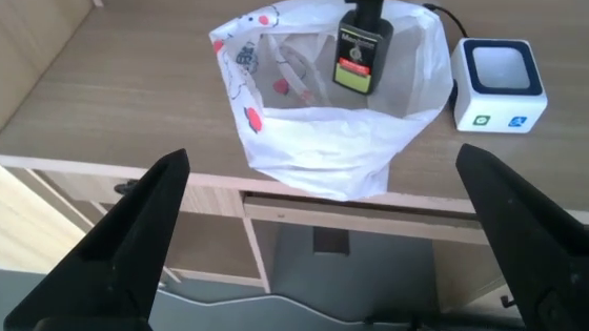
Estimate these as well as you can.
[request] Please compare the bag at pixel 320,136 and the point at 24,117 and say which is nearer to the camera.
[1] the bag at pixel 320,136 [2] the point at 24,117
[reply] 1
